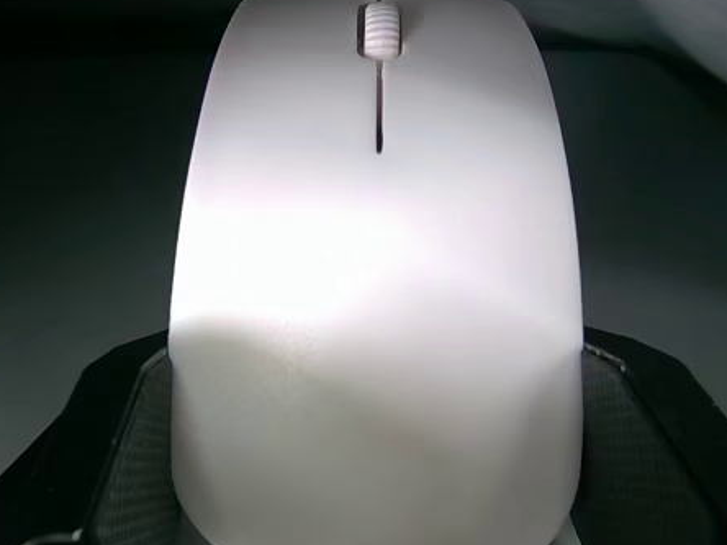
Q1. What is the depth value of the spot at (208,346)?
A1. about 7.5 cm

Q2. What depth does the camera see the small white glossy oval mouse at (372,272) at?
A2. about 7.6 cm

Q3. What's the depth of the spot at (518,213) in this frame?
A3. about 8.2 cm

Q4. Distance of the spot at (307,444) from the lens?
A4. about 7.4 cm

Q5. Can you tell me which is farther away, the spot at (231,419) or the spot at (302,22)?
A5. the spot at (302,22)

Q6. How much distance separates the camera from the spot at (478,210)?
A6. about 8.0 cm

Q7. Estimate depth: the spot at (439,198).
A7. about 8.0 cm

